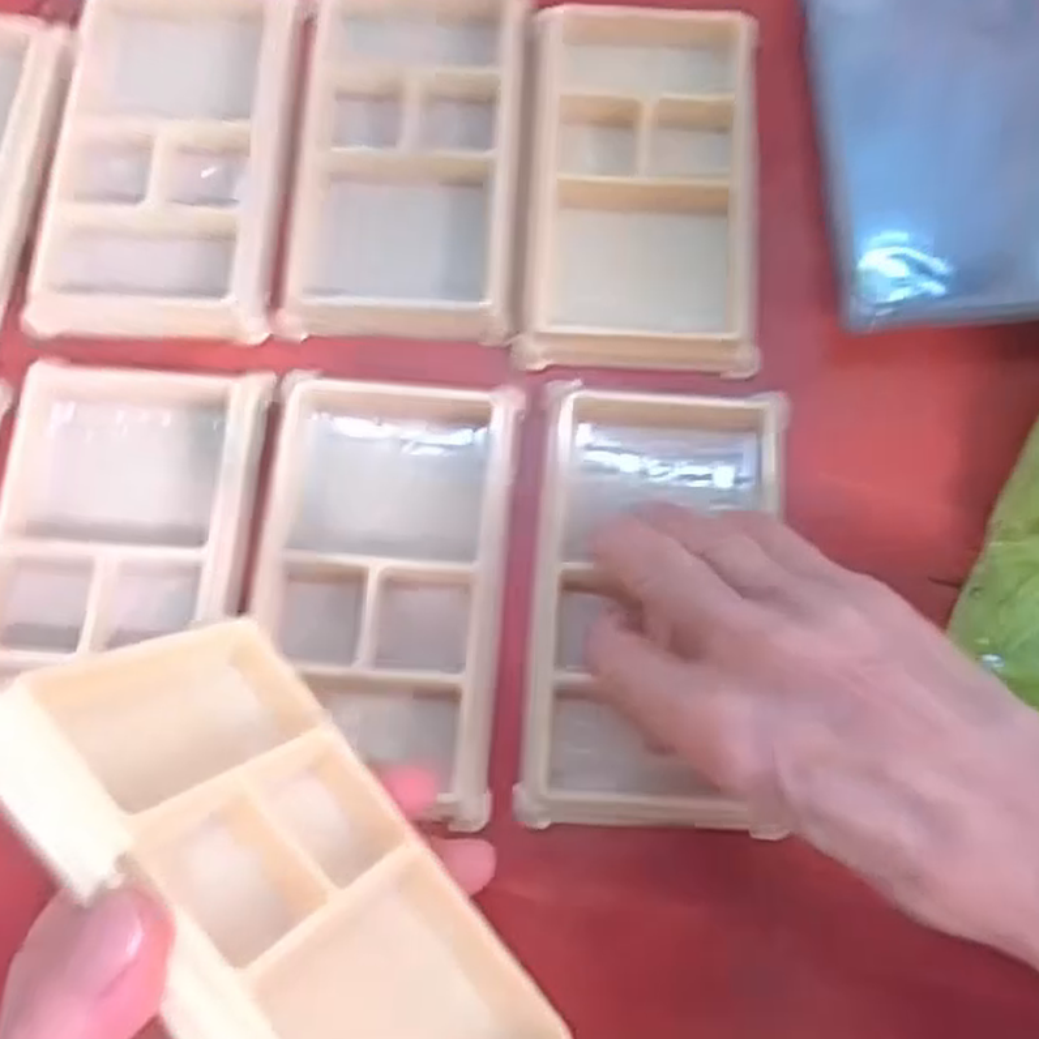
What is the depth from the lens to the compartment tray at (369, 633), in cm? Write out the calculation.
Edge pixels: (483, 389), (449, 828)
Physical size across the view: about 13.6 cm
Size in the image = sqrt((483 - 449)^2 + (828 - 389)^2) = 440 px
Focal length: about 960 px
Depth = focal length * physical size / size in the image = 960 * 13.6 / 440 = 29.7 cm
